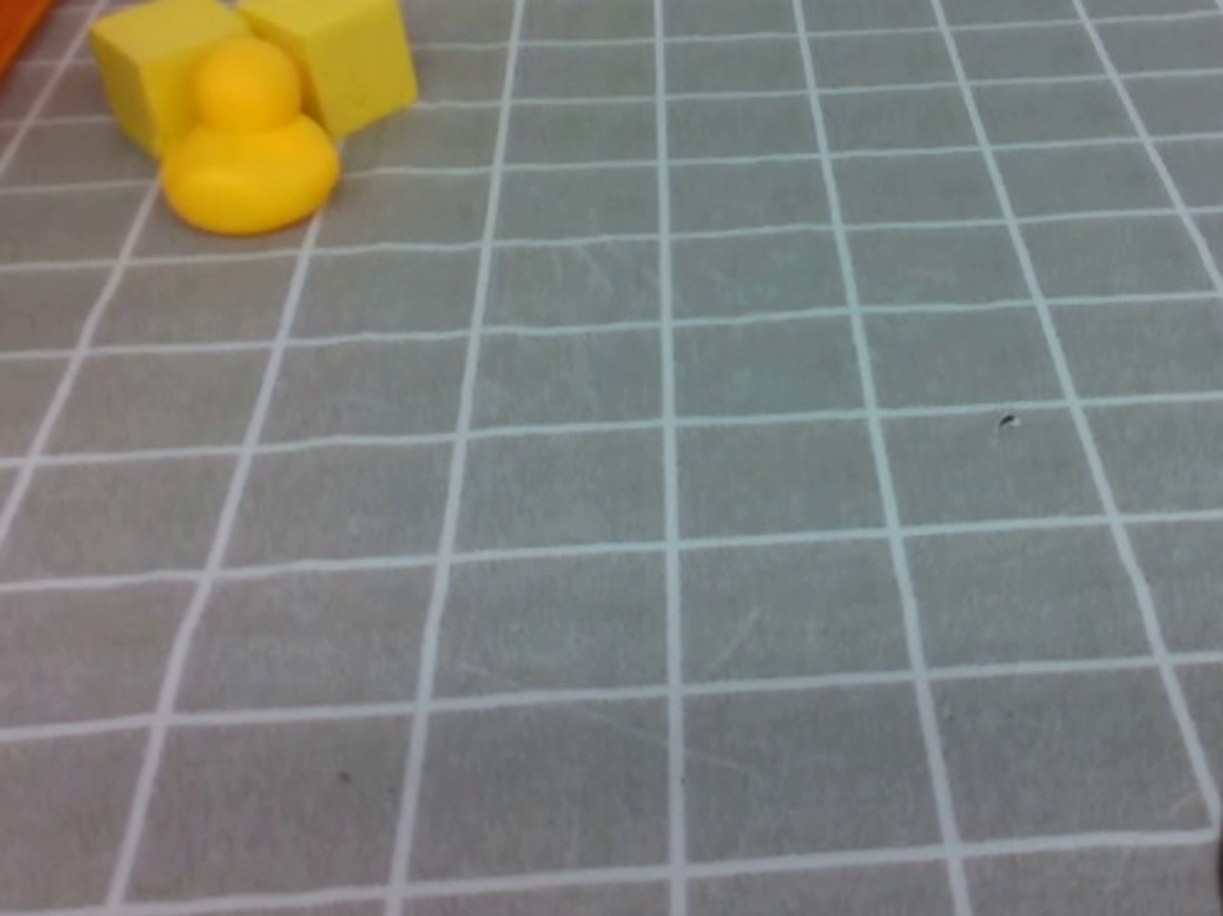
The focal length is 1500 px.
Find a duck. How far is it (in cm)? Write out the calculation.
Location: (256, 169)
Endpoints: (199, 65), (276, 229)
Size in the image = √((276 − 199)² + (229 − 65)²) = 181 px
Real size ≈ 4.9 cm
Depth = focal length × real size / size in the image = 1500 × 4.9 / 181 = 40.6 cm
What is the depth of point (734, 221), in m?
0.44
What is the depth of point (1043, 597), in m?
0.33
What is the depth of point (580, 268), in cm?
42.3
